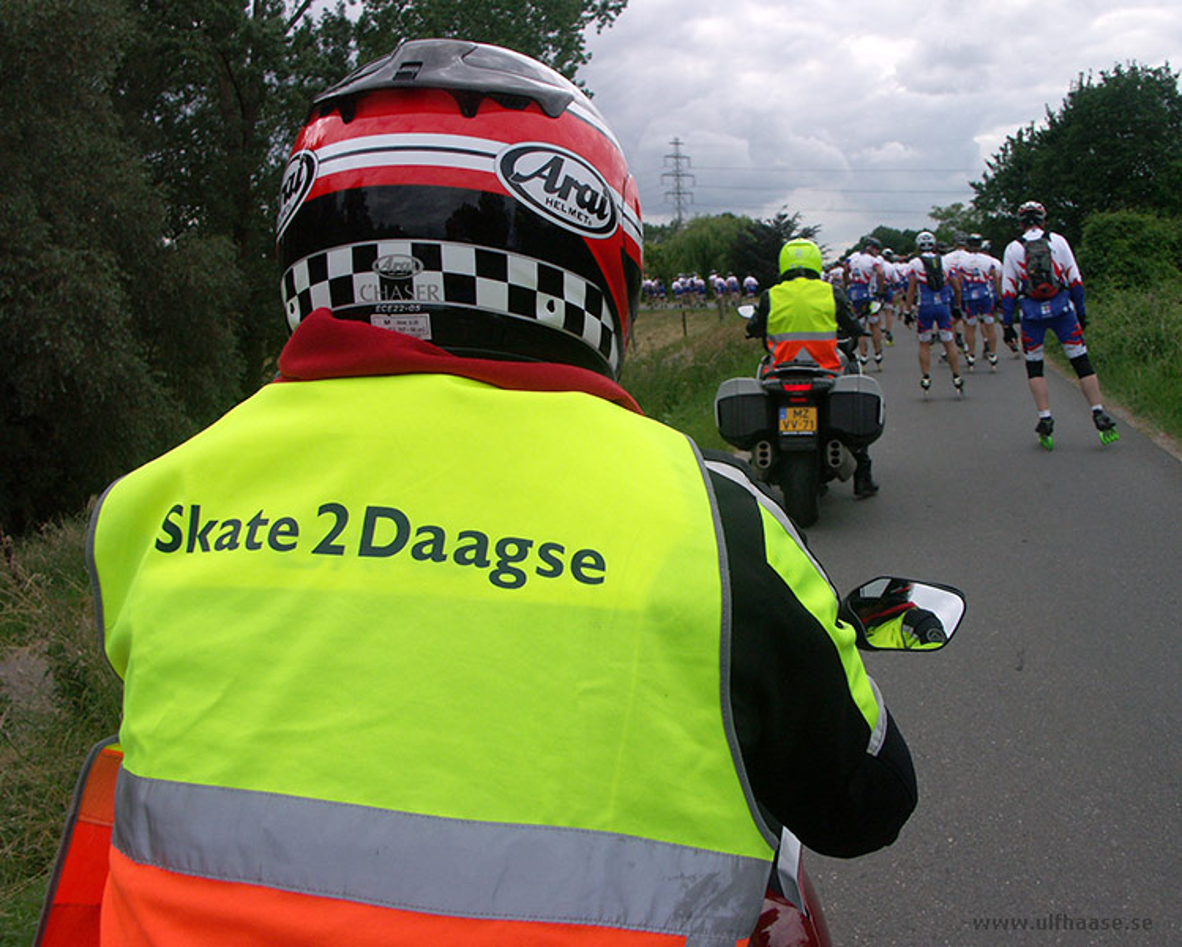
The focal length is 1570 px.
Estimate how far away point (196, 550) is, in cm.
92.0
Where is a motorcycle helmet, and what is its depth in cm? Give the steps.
Pixel: (466, 207)
Opposite edges: (295, 144), (639, 276)
Span in the image = √((639 − 295)² + (276 − 144)²) = 368 px
True span ≈ 26.0 cm
Depth = focal length × true span / span in the image = 1570 × 26.0 / 368 = 110.9 cm
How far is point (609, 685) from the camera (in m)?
0.854
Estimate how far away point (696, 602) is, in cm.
86.6
